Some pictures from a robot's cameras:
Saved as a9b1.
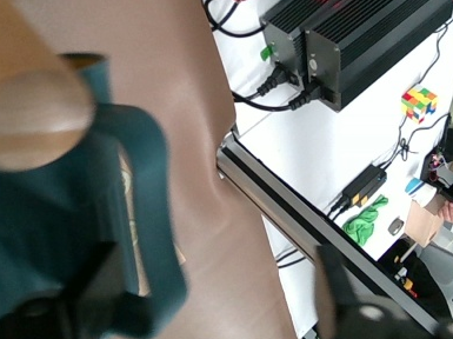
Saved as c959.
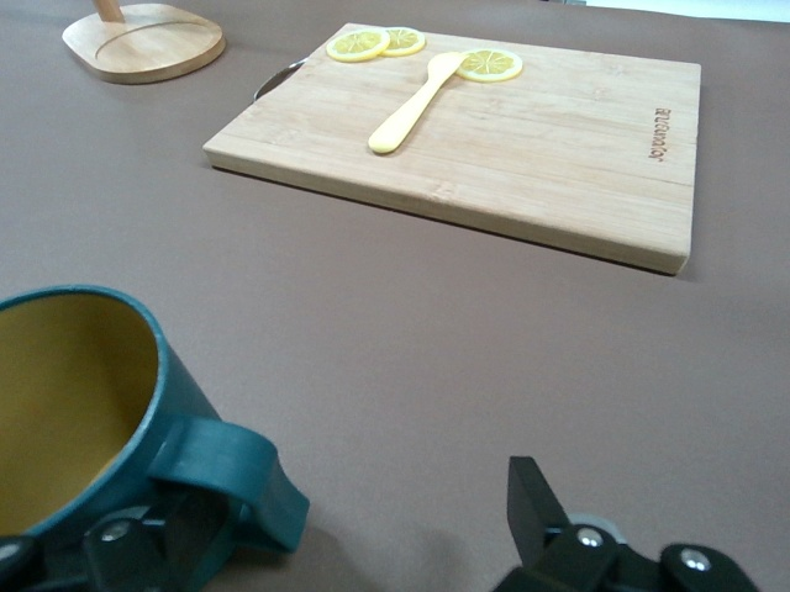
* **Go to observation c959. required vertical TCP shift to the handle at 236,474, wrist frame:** 0.021m up
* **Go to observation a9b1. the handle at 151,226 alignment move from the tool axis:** 0.018m to the left; 0.028m up
